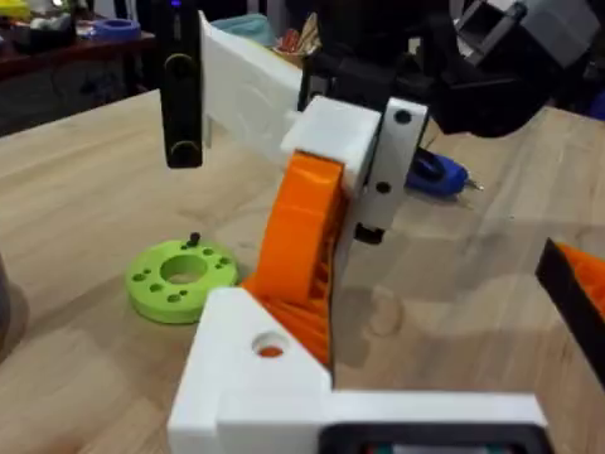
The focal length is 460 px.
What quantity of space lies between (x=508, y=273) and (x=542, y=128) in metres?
0.447

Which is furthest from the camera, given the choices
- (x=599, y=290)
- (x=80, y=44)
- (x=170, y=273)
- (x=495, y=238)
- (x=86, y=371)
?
(x=80, y=44)

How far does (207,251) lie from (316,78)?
22.6 centimetres

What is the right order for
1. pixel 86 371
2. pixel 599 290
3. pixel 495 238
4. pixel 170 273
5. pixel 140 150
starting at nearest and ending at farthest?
pixel 599 290
pixel 86 371
pixel 170 273
pixel 495 238
pixel 140 150

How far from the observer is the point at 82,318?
0.355 meters

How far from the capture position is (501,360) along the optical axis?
0.350 metres

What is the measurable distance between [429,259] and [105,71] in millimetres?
2826

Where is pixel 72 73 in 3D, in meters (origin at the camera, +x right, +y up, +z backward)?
(-1.381, 0.922, -2.859)

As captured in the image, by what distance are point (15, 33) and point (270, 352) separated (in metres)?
1.357

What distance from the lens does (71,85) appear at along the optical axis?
275.7 cm

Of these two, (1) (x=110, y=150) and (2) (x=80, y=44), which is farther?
(2) (x=80, y=44)

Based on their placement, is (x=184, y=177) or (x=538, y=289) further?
(x=184, y=177)

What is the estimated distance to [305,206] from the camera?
0.152 m

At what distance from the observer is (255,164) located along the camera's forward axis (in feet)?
1.884

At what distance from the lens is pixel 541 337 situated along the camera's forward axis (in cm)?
37.3

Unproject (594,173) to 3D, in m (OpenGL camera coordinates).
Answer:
(0.422, 0.078, -0.641)

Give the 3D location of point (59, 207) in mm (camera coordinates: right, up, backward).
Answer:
(-238, 19, -467)

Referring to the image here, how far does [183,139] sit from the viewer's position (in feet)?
1.054

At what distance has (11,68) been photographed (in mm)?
1144

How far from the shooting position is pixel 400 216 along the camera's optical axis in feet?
1.654

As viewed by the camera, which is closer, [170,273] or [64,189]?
[170,273]

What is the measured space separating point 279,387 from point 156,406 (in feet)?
0.783

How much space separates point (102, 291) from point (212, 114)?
0.595 feet
